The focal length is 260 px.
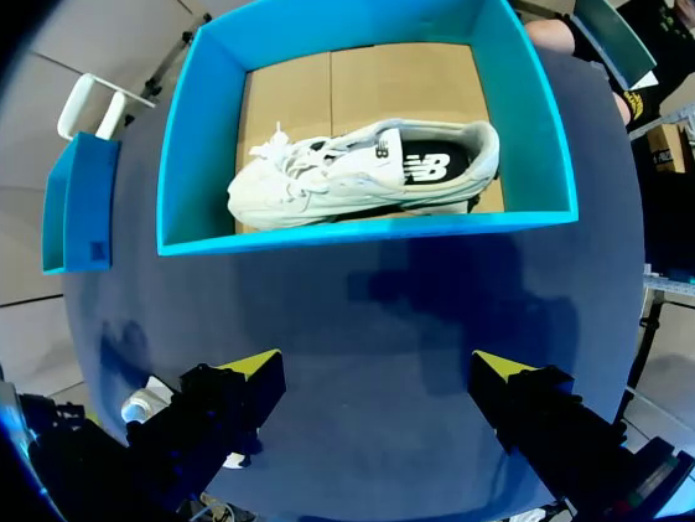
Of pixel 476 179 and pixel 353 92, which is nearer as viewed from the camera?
pixel 476 179

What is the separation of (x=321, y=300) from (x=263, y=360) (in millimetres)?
229

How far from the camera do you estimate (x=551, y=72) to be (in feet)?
0.791

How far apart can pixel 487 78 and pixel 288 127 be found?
0.278 meters

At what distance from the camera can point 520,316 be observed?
279 millimetres

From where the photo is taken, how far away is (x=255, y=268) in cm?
34.0

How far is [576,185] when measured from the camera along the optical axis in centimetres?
25.1

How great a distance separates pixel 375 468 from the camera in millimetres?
328

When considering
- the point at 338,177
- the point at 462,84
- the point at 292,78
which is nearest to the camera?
the point at 338,177

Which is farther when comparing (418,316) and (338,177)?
(418,316)

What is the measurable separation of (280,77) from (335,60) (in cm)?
8.6

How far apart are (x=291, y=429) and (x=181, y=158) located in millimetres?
406

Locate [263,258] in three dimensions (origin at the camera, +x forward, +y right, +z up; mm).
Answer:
(337, -113, 3)

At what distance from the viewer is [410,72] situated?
283mm

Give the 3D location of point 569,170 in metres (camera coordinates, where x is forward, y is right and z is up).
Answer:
(0.142, 0.174, 0.074)

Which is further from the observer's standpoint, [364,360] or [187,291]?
[187,291]

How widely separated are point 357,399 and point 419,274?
193 millimetres

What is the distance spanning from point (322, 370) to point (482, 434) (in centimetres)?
26.6

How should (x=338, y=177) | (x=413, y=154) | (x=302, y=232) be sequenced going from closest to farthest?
(x=302, y=232) < (x=338, y=177) < (x=413, y=154)

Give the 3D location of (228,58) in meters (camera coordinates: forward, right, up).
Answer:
(0.270, -0.188, 0.295)

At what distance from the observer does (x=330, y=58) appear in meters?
0.301

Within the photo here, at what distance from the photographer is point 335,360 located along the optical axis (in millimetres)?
327

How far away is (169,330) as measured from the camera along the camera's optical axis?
1.260ft
